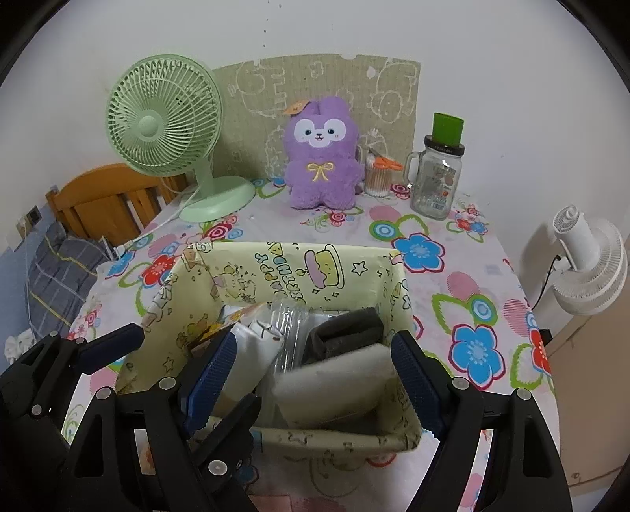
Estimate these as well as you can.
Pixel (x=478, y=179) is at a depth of 0.44 m.
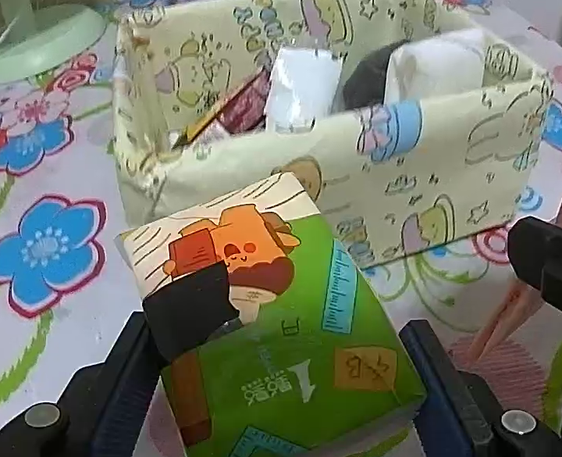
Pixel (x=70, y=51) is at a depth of 0.45 m.
